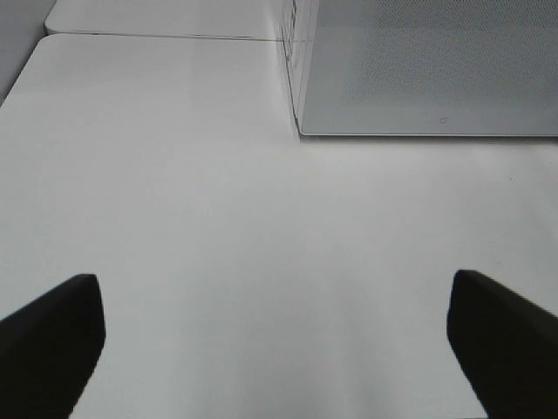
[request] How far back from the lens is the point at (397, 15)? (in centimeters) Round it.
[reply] Around 39 cm
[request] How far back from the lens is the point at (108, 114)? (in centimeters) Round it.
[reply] Around 53 cm
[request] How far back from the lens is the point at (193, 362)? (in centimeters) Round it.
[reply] Around 33 cm
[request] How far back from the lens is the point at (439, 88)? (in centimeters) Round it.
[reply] Around 45 cm
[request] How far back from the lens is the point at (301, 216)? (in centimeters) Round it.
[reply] Around 44 cm
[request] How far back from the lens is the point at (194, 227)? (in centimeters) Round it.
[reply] Around 42 cm
